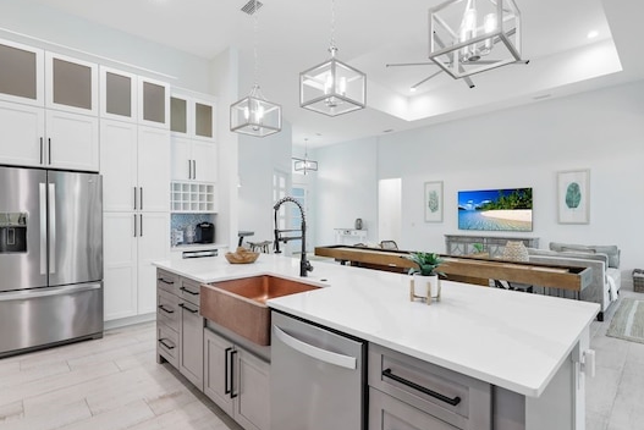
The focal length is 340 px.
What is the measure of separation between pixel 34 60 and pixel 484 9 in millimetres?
4896

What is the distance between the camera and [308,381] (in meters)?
1.39

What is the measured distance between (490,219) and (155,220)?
6.10m

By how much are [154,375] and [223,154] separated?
3.00 meters

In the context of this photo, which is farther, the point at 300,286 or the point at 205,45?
the point at 205,45

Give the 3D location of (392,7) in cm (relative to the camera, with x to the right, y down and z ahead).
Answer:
(78, -224, 371)

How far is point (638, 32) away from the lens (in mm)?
3661

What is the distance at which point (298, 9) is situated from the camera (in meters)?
3.83

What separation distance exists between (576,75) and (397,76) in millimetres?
2888

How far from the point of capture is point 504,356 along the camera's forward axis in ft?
3.08

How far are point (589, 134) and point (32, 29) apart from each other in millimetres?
8020

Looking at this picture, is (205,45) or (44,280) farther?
(205,45)

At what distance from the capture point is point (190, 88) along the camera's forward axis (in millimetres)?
5002

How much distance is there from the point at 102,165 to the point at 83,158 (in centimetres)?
17

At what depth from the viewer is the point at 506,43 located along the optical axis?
4.90 ft

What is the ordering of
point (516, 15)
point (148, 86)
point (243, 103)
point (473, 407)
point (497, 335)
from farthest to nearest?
point (148, 86) > point (243, 103) > point (516, 15) > point (497, 335) > point (473, 407)

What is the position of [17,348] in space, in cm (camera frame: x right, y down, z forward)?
(-277, 123, 325)

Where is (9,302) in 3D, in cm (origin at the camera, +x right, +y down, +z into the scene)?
(-280, 79, 321)

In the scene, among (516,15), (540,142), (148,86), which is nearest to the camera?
(516,15)

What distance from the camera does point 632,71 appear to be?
4.85 meters

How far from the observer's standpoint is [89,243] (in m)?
3.60

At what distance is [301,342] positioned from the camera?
1392 mm
